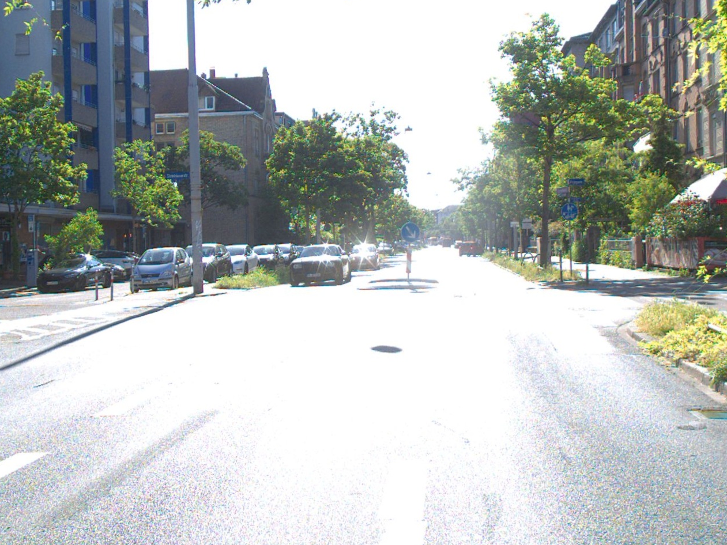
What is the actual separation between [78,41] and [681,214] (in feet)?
144

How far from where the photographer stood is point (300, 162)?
4952cm

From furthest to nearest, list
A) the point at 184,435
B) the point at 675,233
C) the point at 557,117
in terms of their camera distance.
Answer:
the point at 557,117
the point at 675,233
the point at 184,435

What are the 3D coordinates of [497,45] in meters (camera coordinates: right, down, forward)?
(5.30, -8.54, 36.71)

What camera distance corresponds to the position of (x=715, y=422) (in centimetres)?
817

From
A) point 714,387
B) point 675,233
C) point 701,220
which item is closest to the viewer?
point 714,387

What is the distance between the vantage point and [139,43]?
2955 inches

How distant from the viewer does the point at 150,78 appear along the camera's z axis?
74.0 m

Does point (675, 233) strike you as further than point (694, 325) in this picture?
Yes

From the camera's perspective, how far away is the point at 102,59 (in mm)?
69009

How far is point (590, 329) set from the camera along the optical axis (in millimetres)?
15418

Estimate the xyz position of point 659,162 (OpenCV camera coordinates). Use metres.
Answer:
(16.04, -5.71, 50.93)

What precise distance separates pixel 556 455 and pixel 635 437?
1.06 m

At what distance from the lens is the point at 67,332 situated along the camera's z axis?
54.1 feet

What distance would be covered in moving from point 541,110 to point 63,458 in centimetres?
3021

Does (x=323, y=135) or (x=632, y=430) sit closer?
(x=632, y=430)

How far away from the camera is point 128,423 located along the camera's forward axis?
795 cm

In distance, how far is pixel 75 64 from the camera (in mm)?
59094

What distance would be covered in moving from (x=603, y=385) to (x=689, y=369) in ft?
5.87

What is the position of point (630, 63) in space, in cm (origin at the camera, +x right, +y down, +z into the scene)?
(1955, -1460, 6847)

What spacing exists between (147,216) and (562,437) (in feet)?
194

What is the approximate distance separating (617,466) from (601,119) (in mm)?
32139

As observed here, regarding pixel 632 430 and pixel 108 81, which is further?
pixel 108 81
